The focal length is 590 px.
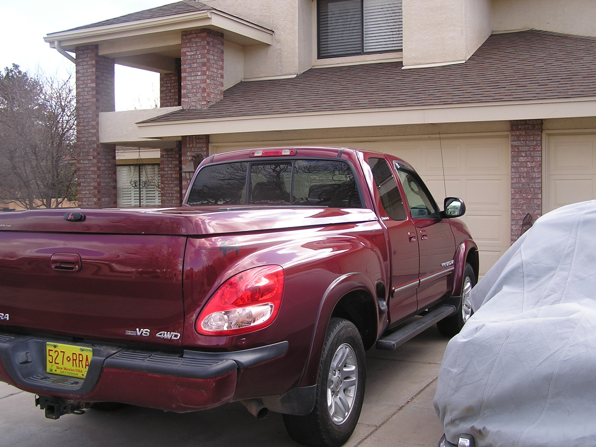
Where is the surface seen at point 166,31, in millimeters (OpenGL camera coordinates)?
(-2825, 4128, -12648)

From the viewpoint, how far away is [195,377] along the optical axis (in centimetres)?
273

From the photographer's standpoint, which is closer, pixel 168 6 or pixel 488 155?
pixel 488 155

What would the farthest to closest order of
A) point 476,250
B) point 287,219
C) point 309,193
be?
point 476,250 → point 309,193 → point 287,219

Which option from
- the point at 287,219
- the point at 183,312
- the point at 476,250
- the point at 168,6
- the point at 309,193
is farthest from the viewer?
the point at 168,6

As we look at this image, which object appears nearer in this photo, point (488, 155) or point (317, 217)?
point (317, 217)

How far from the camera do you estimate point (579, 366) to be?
247cm

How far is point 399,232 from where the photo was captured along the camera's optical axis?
474 cm

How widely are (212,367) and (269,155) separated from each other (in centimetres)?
248

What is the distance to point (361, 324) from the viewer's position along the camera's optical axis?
13.6ft

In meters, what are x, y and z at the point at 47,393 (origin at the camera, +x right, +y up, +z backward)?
(-1.29, -0.88, -3.04)

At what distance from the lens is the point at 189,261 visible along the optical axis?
113 inches

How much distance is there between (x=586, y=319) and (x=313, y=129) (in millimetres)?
9054

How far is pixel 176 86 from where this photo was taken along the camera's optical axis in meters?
15.5

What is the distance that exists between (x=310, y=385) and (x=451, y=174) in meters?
7.78

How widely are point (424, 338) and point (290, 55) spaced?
848 centimetres

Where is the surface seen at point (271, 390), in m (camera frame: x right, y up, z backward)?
(-0.14, -0.88, -3.09)

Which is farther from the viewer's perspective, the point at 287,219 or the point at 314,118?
the point at 314,118

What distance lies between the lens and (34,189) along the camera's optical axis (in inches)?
691

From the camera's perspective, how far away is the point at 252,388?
2986mm

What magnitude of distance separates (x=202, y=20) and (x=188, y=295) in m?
10.3

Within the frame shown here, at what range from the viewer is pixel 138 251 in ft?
9.73

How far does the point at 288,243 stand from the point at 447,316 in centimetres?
328
